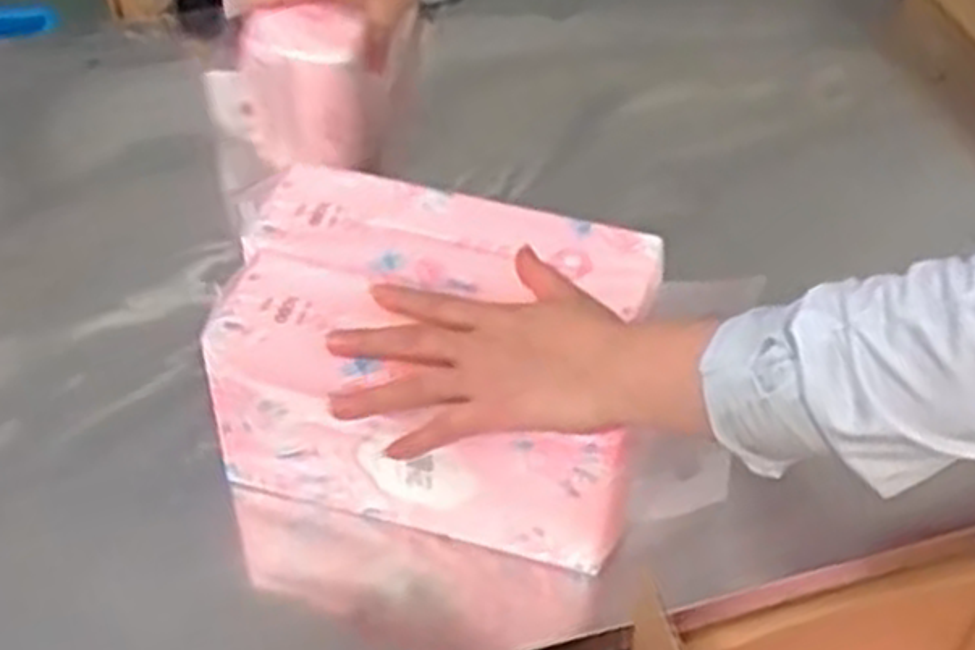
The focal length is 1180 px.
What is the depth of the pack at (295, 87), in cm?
92.1
